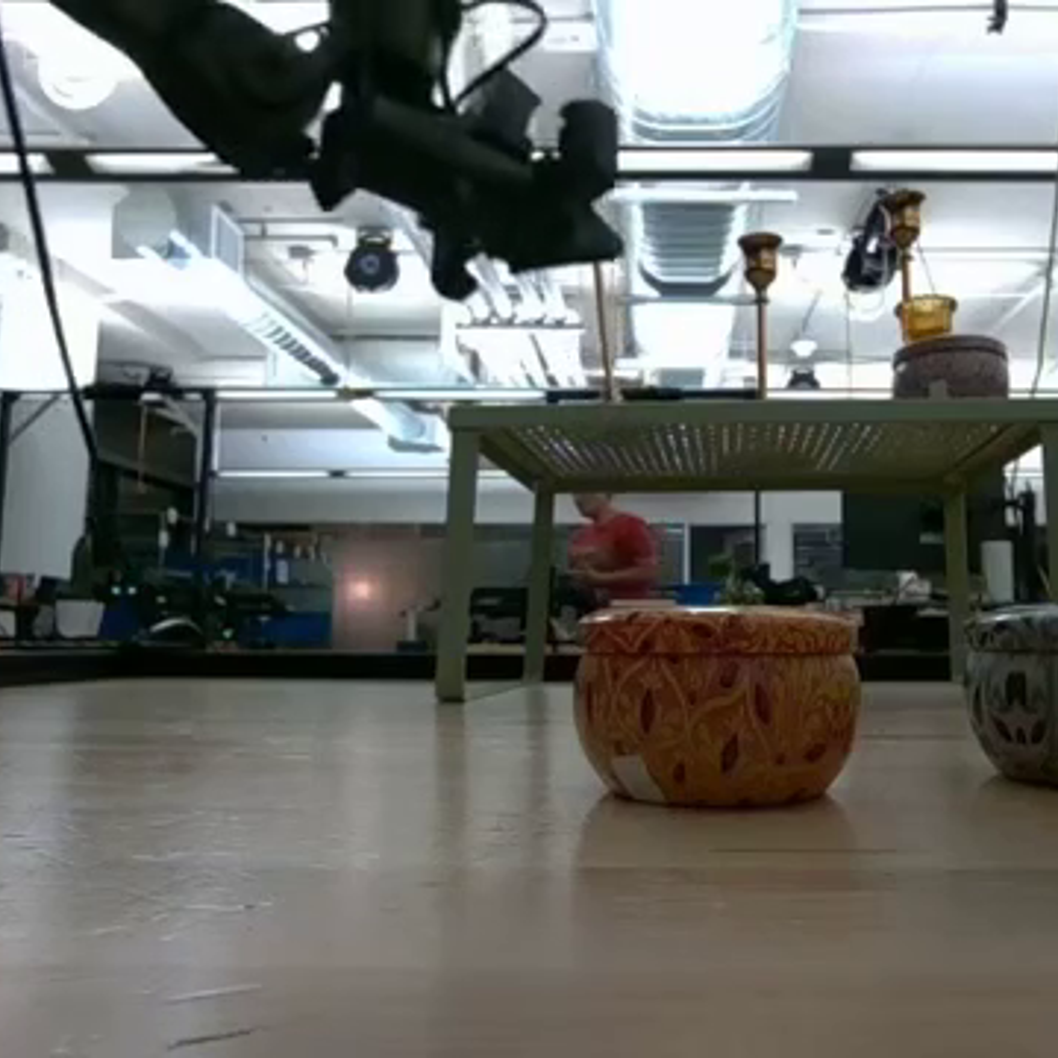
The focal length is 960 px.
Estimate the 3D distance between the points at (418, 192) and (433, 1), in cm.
11.7
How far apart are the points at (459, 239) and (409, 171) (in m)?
0.106
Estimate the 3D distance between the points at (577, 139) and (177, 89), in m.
0.215
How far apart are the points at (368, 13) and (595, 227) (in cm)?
18.6
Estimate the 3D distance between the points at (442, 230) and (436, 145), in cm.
11.8
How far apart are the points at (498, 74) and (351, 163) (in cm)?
13.3
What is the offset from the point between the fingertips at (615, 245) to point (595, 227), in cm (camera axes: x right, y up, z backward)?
-1.3, 0.2, 3.4
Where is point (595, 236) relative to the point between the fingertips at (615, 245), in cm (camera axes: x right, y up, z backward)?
-1.2, -0.4, 3.5
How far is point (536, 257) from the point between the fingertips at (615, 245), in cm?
6.9
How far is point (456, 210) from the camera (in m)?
0.589
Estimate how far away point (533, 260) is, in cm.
65.1
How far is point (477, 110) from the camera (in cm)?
60.5
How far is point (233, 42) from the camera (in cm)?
50.3
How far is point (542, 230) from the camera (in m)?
0.657
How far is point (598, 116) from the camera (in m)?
0.566
